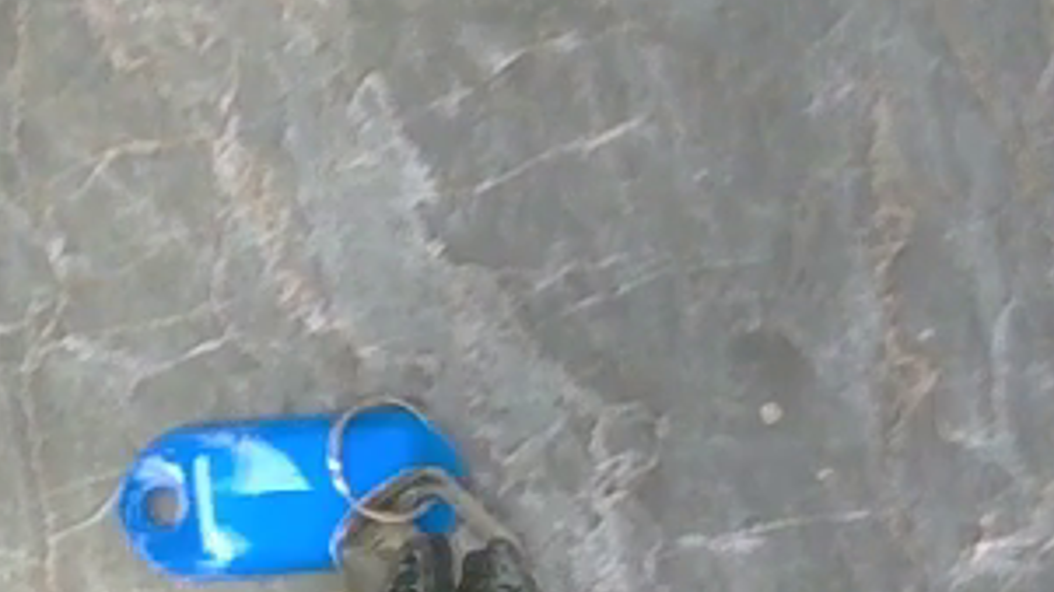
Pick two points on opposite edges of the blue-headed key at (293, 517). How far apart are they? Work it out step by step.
Actual span ~ 2.2 cm
Opposite edges: (283, 419), (299, 572)
Apparent span = sqrt((299 - 283)**2 + (572 - 419)**2) = 154 px
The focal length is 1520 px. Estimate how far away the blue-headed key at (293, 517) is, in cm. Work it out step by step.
Distance = focal length * actual span / apparent span = 1520 * 2.2 / 154 = 21.7 cm
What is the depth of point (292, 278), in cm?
22.1
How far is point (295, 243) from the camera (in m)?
0.221
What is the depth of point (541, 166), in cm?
22.3
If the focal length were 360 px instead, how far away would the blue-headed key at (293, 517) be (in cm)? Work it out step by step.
Distance = focal length * actual span / apparent span = 360 * 2.2 / 154 = 5.1 cm
